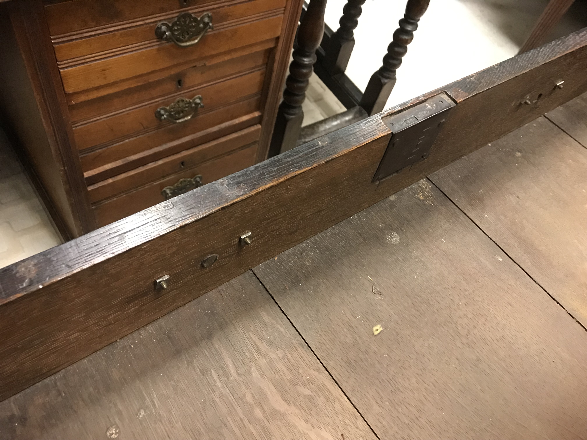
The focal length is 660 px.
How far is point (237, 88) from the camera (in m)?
1.085
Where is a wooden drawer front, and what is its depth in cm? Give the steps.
Pixel: (165, 56)
Edge pixels: (63, 82), (279, 26)
Apparent size = √((279 - 63)² + (82 - 26)²) = 223 px
Actual size ≈ 30.9 cm
Distance from the camera = focal length · actual size / apparent size = 660 · 30.9 / 223 = 91.5 cm
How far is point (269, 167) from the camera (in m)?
0.736
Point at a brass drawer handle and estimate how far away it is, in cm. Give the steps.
Pixel: (185, 29)
Edge pixels: (155, 35), (211, 23)
Apparent size = √((211 - 155)² + (35 - 23)²) = 57 px
Actual size ≈ 7.8 cm
Distance from the camera = focal length · actual size / apparent size = 660 · 7.8 / 57 = 90.3 cm
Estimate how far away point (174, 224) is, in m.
0.673
